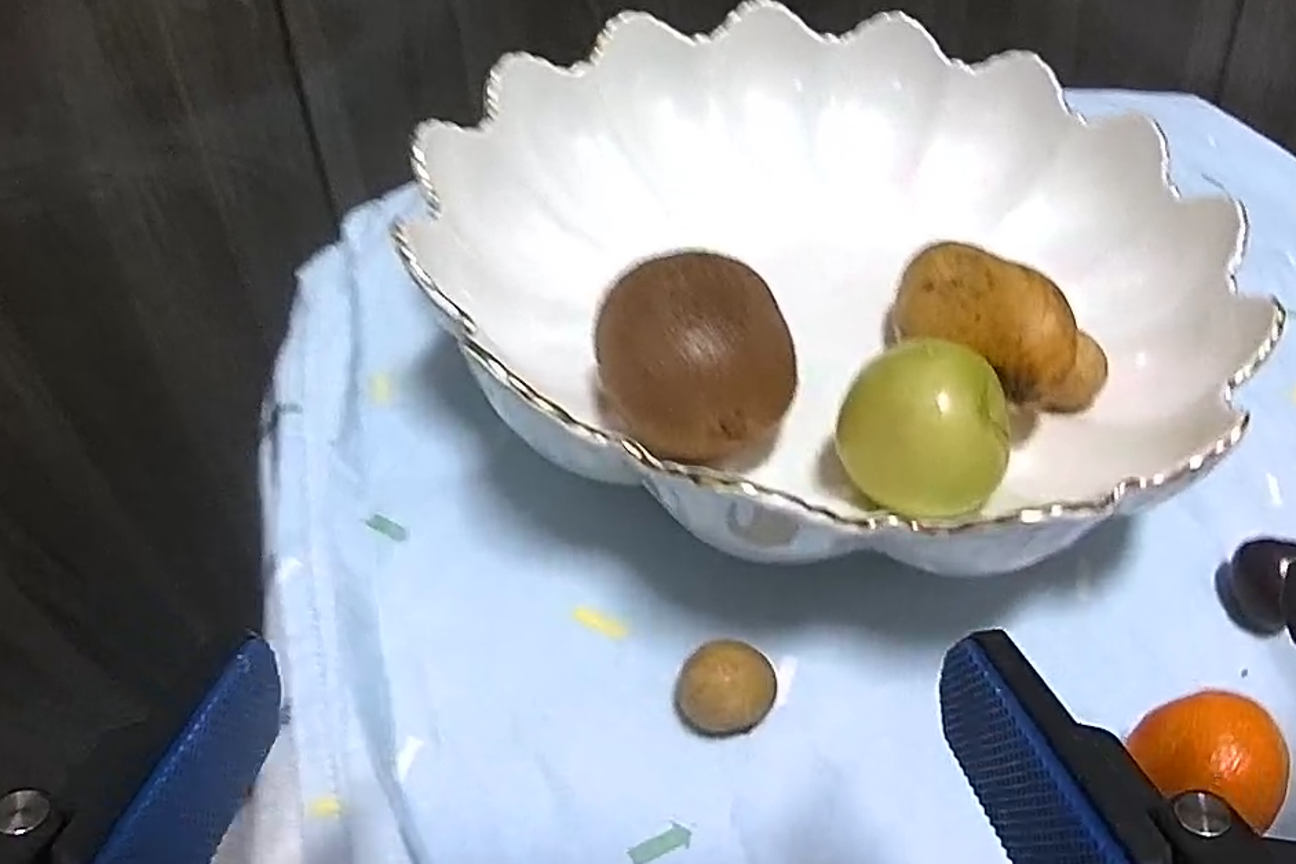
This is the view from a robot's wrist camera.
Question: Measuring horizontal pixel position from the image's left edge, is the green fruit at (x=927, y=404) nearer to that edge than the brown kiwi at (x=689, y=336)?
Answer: no

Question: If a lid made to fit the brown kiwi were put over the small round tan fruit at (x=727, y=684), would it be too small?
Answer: no

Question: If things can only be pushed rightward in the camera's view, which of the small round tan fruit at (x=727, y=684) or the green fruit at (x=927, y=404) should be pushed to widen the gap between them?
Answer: the green fruit

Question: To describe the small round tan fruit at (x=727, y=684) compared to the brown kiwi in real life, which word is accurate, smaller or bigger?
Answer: smaller

